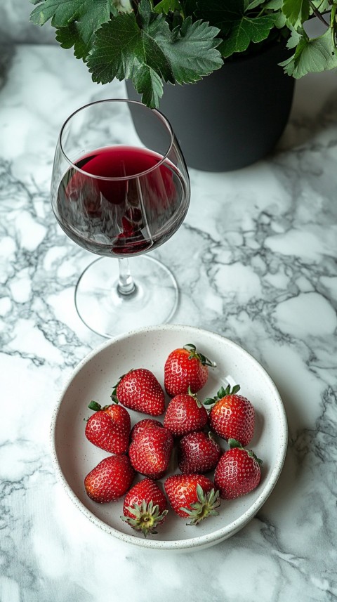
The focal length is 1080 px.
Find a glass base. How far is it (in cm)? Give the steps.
Pixel: (126, 306)
Edge pixels: (75, 302), (177, 289)
Span in the image = √((177 - 75)² + (302 - 289)²) = 103 px
Actual span ≈ 8.2 cm
Depth = focal length · actual span / span in the image = 1080 · 8.2 / 103 = 86.0 cm
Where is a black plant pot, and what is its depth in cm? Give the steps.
Pixel: (230, 112)
Edge pixels: (140, 137), (292, 79)
Span in the image = √((292 - 140)² + (137 - 79)²) = 163 px
Actual span ≈ 12.7 cm
Depth = focal length · actual span / span in the image = 1080 · 12.7 / 163 = 84.1 cm
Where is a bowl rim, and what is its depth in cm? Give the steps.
Pixel: (197, 539)
Edge pixels: (92, 349), (237, 530)
Span in the image = √((237 - 92)² + (530 - 349)²) = 232 px
Actual span ≈ 15.5 cm
Depth = focal length · actual span / span in the image = 1080 · 15.5 / 232 = 72.2 cm
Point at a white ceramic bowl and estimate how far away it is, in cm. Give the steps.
Pixel: (154, 359)
Edge pixels: (55, 411), (285, 445)
Span in the image = √((285 - 55)² + (445 - 411)²) = 232 px
Actual span ≈ 16.9 cm
Depth = focal length · actual span / span in the image = 1080 · 16.9 / 232 = 78.7 cm
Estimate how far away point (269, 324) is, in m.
0.84
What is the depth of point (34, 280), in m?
0.87
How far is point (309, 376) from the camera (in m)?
0.82
